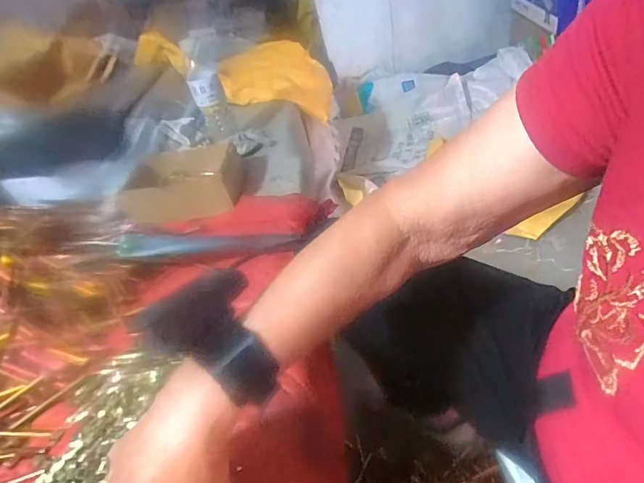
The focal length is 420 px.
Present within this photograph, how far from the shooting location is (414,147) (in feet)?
5.223

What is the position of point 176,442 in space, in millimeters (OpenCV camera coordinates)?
(-87, 121, 262)

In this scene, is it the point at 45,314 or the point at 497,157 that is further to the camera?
the point at 45,314

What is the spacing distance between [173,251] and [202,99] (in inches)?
17.26

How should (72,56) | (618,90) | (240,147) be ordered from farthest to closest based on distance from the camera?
(72,56) > (240,147) > (618,90)

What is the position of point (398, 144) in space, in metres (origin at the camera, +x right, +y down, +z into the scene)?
(0.312, -0.390, 1.668)

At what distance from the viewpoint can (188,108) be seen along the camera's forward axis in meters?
1.129

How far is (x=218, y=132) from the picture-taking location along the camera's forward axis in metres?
0.954

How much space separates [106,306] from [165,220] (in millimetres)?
215

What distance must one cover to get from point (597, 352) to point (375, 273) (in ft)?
0.500

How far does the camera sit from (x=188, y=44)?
98.33 inches

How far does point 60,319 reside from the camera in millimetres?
576

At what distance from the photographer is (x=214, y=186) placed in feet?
2.435

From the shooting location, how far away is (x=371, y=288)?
0.311 metres

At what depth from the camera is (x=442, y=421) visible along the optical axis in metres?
0.712

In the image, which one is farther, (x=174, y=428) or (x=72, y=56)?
(x=72, y=56)

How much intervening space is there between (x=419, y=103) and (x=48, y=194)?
1.183 metres

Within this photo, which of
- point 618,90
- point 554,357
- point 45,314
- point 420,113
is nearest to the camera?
point 618,90

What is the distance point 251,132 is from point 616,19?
31.24 inches

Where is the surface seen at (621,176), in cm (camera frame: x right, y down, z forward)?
(15.9, -3.5, 20.8)

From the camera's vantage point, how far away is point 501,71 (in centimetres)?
150.4

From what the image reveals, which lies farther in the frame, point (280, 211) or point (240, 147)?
point (240, 147)

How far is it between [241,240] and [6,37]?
41.55 inches
